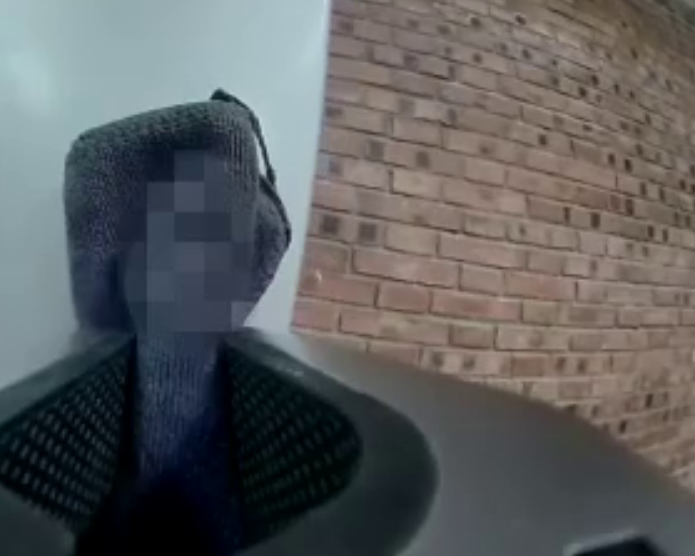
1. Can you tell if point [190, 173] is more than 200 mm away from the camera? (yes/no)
no
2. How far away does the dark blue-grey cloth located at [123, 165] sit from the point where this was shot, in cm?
9.1 cm
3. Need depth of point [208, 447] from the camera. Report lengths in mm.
101 mm
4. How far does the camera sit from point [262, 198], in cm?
10.8 cm
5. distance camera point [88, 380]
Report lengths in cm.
7.4 cm
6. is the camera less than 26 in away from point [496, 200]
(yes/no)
no
